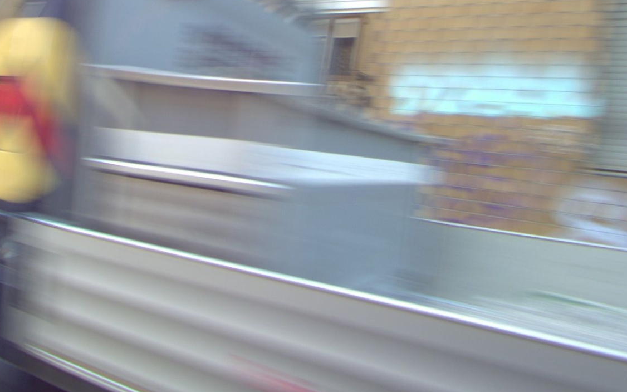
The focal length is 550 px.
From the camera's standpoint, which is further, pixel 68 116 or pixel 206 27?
pixel 206 27

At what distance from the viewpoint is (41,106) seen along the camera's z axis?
5.77 ft

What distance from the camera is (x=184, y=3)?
2148 mm

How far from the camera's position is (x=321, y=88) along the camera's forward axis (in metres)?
3.27

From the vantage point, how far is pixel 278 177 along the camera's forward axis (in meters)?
1.40

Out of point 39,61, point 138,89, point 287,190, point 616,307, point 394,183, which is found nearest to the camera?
point 287,190

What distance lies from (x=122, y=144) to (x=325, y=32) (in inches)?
77.3

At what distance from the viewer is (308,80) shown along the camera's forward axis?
3179mm

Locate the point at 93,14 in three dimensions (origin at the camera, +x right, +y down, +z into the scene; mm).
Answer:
(-694, -556, 1648)

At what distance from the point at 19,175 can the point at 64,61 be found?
0.42 m

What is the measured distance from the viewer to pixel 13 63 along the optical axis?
1.86 metres

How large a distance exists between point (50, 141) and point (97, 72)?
0.32 meters

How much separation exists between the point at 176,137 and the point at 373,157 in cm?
99

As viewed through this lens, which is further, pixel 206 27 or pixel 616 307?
pixel 616 307

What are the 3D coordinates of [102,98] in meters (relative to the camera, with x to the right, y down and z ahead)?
(-0.60, -0.27, 1.51)

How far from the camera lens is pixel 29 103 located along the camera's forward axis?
5.95 ft

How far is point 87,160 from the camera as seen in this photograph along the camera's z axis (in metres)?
1.71

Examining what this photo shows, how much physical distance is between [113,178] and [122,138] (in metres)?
0.16

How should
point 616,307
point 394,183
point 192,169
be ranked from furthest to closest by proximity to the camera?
point 616,307 → point 394,183 → point 192,169

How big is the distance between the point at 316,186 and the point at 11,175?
41.6 inches

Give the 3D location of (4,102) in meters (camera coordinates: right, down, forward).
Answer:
(-1.12, -0.32, 1.85)

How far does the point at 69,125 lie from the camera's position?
5.42ft
